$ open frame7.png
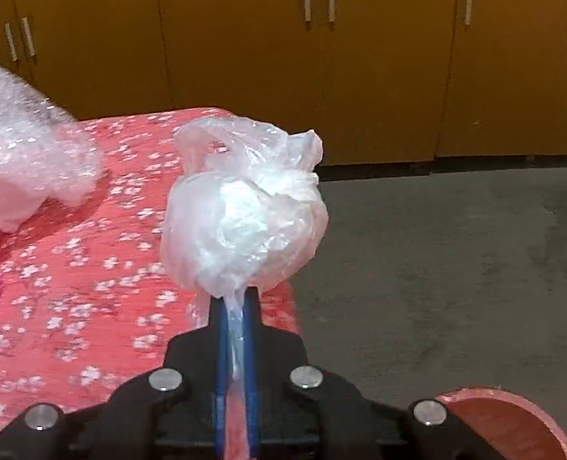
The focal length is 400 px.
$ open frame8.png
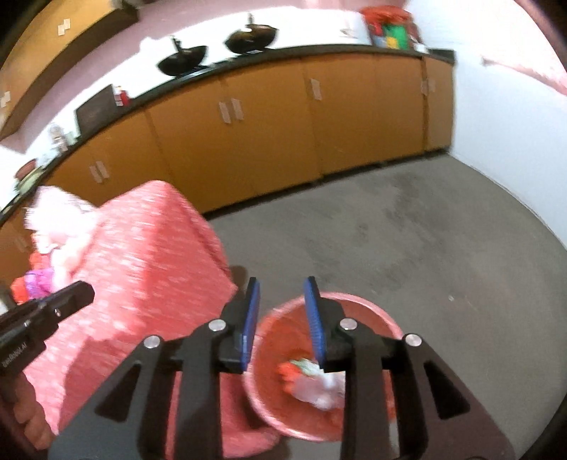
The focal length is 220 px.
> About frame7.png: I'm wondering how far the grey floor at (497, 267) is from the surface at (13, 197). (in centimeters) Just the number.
101.1
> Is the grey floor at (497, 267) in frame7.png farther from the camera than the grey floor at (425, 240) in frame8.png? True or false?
true
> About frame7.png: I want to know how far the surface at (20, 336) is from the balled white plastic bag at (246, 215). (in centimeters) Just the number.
19.1
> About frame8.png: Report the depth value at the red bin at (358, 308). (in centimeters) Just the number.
37.2
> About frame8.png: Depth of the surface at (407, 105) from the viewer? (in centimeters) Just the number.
97.5
